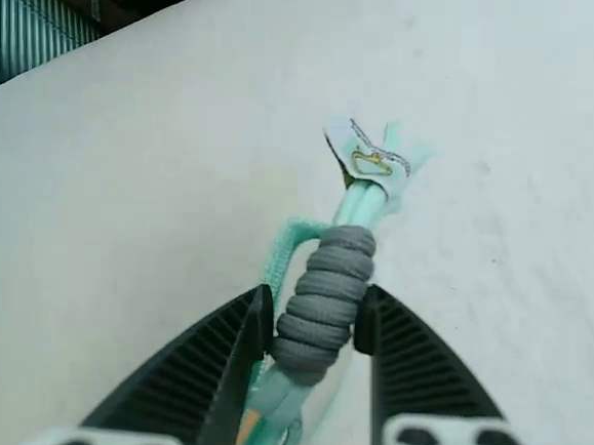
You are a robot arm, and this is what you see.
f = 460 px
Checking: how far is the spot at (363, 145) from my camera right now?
15.5 cm

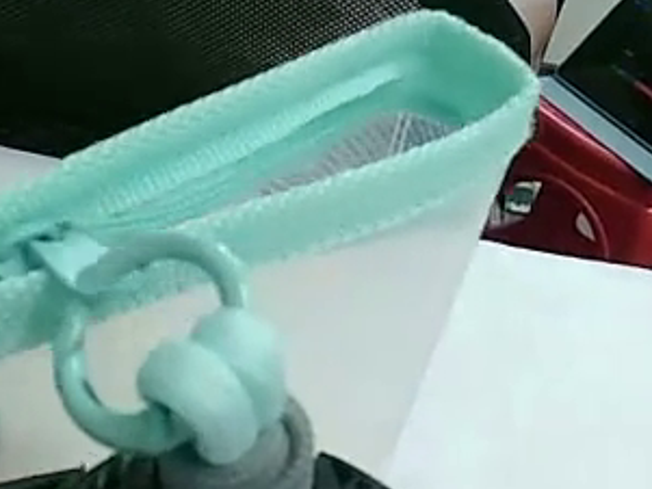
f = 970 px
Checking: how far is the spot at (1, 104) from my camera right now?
73.1 cm

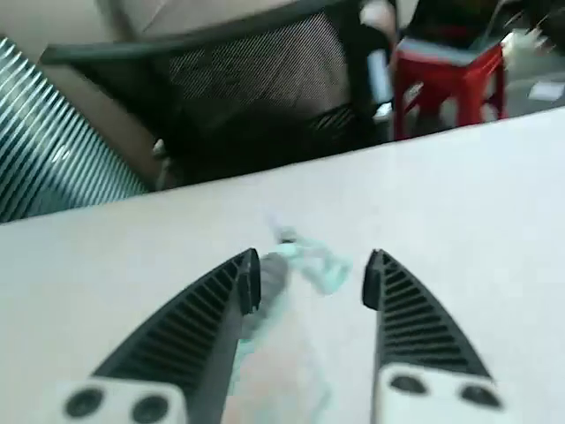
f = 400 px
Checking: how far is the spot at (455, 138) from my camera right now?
51.9 cm

